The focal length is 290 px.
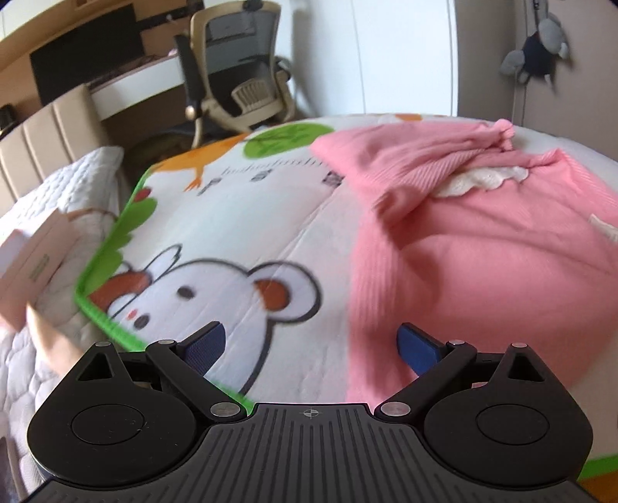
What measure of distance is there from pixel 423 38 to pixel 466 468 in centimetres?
92.4

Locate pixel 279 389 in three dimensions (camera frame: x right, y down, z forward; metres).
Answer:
(-0.018, 0.079, 0.156)

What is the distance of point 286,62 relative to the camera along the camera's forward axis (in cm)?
117.2

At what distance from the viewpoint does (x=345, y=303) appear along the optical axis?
0.647 feet

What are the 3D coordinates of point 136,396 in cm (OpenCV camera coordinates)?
(-4.4, 3.5, 5.7)

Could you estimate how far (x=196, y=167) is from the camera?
46.6 cm

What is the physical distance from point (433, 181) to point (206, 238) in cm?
22.4

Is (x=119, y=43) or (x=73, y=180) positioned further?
(x=119, y=43)

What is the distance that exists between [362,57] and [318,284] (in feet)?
3.173

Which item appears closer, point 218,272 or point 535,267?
point 535,267

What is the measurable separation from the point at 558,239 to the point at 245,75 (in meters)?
1.134

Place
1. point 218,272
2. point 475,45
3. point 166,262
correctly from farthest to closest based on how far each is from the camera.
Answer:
point 475,45 → point 166,262 → point 218,272

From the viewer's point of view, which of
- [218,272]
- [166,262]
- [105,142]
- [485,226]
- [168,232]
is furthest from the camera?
[105,142]

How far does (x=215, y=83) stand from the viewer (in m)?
0.863

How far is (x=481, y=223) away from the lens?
0.677ft

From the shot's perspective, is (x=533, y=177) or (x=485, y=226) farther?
(x=533, y=177)

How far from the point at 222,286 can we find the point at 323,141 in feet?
0.635

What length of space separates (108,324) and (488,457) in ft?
0.952

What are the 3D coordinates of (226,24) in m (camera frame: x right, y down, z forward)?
(-0.282, -0.779, 0.720)

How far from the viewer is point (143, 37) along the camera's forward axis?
1132 mm

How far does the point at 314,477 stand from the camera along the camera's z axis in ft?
0.131

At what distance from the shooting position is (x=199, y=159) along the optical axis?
0.484 m

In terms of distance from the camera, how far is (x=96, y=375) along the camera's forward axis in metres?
0.068
